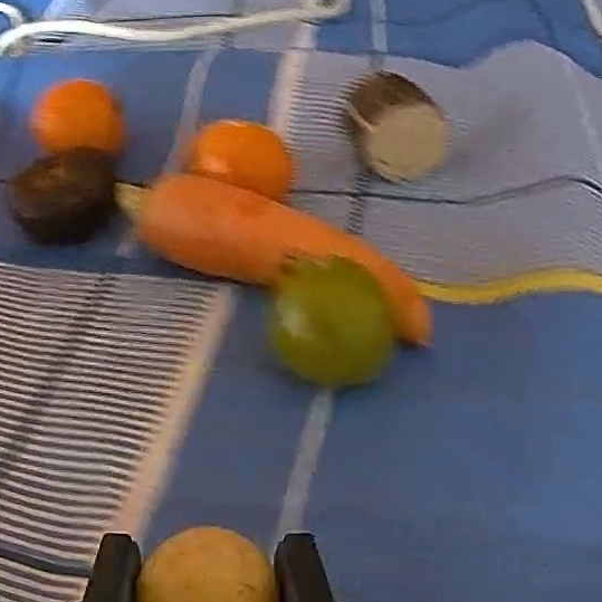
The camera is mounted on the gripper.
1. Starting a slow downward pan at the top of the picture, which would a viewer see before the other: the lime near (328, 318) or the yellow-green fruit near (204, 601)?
the lime
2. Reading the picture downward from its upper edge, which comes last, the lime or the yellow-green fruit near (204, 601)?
the yellow-green fruit
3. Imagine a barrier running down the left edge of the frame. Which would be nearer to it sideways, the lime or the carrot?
the carrot
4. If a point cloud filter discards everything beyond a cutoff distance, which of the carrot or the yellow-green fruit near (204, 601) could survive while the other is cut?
the yellow-green fruit
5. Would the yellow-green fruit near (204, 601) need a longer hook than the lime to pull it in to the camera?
no
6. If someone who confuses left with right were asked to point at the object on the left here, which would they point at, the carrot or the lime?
the lime
